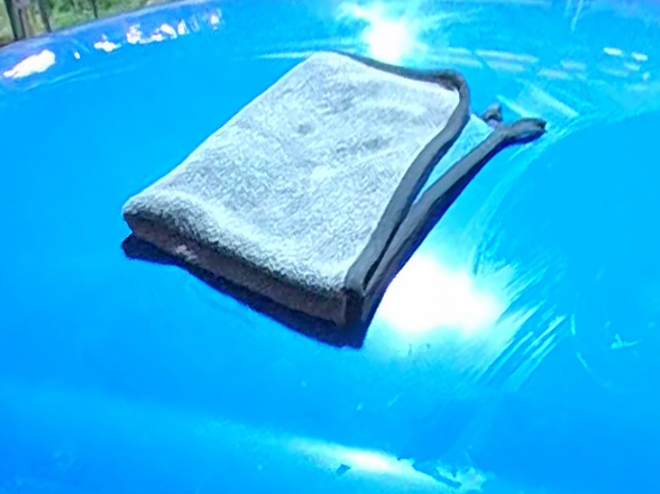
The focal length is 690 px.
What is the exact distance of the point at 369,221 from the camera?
1.142 ft

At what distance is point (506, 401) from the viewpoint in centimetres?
30.9

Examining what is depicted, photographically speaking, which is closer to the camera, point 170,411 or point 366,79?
point 170,411

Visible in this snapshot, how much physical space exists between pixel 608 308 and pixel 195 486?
21.0cm

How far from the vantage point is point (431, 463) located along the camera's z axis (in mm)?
301

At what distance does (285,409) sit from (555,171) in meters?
0.209

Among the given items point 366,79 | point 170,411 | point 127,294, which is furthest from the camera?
point 366,79

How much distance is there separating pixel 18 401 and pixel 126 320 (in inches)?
2.69

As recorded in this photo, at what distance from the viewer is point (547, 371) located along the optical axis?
31.3 centimetres

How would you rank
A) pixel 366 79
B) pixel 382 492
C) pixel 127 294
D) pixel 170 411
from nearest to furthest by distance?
1. pixel 382 492
2. pixel 170 411
3. pixel 127 294
4. pixel 366 79

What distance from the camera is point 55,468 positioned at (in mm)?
328

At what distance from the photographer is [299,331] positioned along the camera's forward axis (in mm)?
333

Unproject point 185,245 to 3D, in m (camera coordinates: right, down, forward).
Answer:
(-0.076, -0.001, 0.362)

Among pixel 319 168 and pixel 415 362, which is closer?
pixel 415 362

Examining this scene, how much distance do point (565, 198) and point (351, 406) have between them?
0.170 m

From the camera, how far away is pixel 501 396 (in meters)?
0.310

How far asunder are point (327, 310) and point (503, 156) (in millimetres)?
154

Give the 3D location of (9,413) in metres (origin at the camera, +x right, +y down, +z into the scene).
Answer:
(-0.166, 0.086, 0.356)

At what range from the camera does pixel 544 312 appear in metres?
0.330

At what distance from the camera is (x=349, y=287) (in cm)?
32.2

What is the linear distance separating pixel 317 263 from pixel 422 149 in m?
0.096

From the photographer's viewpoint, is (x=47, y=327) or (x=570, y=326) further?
(x=47, y=327)

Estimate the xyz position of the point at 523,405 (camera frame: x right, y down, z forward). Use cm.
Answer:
(8.6, 7.1, 30.8)
